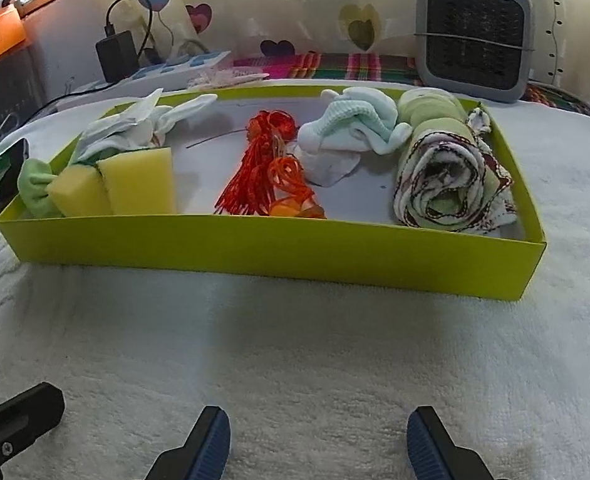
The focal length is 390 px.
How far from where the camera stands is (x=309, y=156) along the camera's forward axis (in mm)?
197

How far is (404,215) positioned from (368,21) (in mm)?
410

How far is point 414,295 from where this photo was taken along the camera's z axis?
6.01 inches

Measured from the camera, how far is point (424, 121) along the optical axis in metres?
0.177

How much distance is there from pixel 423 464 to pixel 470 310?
75 mm

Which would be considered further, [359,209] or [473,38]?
[473,38]

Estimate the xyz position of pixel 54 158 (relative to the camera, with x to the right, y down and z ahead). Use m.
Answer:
(-0.165, -0.064, 0.227)

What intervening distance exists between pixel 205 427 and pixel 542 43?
59.0 cm

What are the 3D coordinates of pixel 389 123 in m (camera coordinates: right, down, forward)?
(0.045, -0.059, 0.183)

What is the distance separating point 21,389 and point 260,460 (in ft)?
0.399

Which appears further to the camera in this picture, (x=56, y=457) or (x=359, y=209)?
(x=359, y=209)

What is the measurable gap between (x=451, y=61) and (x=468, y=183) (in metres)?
0.254

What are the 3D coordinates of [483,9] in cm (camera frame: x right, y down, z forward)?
(17.1, -23.2, 28.9)

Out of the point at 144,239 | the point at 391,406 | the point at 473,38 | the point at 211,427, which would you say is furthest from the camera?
the point at 473,38

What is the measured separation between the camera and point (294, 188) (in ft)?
0.575

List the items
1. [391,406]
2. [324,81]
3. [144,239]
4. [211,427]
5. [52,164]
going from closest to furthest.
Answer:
1. [211,427]
2. [391,406]
3. [144,239]
4. [52,164]
5. [324,81]

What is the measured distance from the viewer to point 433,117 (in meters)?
0.178

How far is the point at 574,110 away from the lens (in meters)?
0.357

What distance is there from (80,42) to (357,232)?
0.640m

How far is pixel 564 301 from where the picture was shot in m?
0.142

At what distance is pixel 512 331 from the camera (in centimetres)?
13.5

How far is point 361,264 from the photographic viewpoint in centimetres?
14.9

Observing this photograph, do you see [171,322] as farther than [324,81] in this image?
No
